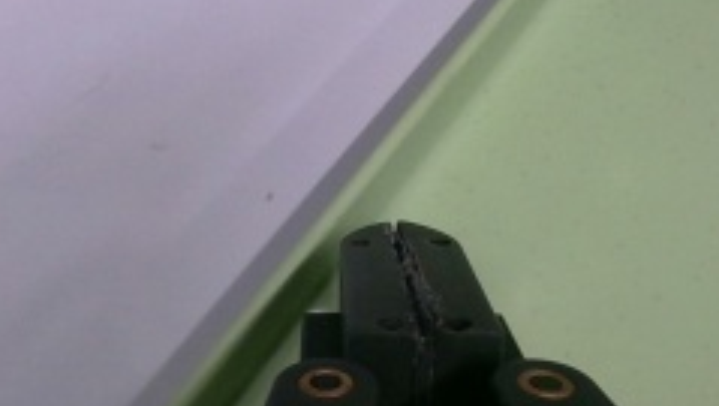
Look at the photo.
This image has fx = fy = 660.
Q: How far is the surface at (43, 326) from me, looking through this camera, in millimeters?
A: About 110 mm from the camera.
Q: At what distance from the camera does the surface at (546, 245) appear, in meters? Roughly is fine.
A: 0.13 m from the camera.
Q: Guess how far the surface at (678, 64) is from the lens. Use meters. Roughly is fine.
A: 0.16 m from the camera.
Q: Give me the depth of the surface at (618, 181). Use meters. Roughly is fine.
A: It's about 0.14 m away.
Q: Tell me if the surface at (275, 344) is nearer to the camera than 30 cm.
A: yes
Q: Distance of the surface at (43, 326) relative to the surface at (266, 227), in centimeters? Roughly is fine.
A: Around 4 cm.
